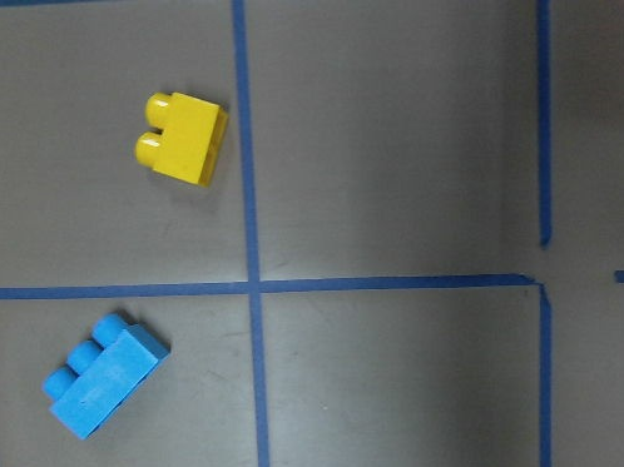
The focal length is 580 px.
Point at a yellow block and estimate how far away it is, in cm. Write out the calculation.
Position in the image: (191, 124)
Edges: (169, 175), (191, 97)
Size in pixels = √((191 − 169)² + (175 − 97)²) = 81 px
Physical size ≈ 6.1 cm
Depth = focal length × physical size ÷ size in pixels = 580 × 6.1 ÷ 81 = 43.7 cm
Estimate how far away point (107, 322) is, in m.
0.467
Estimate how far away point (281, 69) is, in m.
0.465
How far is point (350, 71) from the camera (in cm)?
46.3
